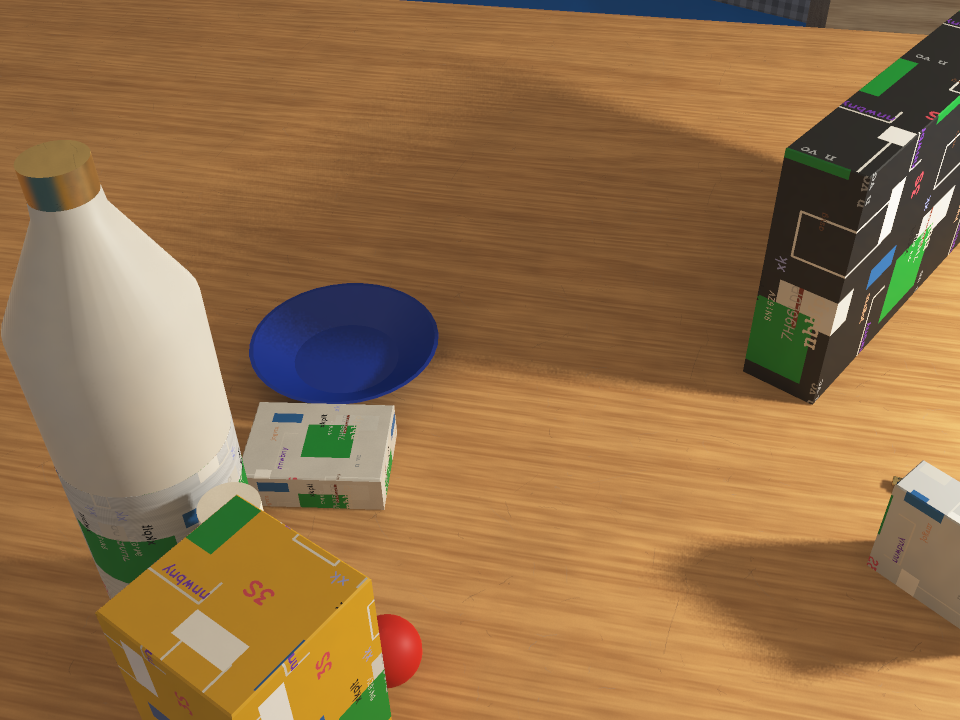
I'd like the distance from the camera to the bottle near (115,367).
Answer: 44 centimeters
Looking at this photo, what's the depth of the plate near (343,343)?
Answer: 81 centimeters
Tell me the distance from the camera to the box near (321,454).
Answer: 69 centimeters
